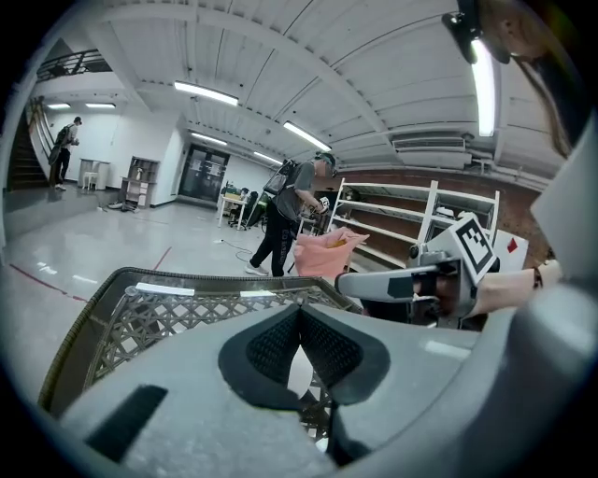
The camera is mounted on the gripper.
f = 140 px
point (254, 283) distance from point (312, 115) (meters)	3.45
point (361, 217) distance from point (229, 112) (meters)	4.54
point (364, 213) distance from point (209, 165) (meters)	5.83
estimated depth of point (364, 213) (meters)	3.46
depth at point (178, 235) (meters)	1.99
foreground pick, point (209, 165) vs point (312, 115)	point (312, 115)
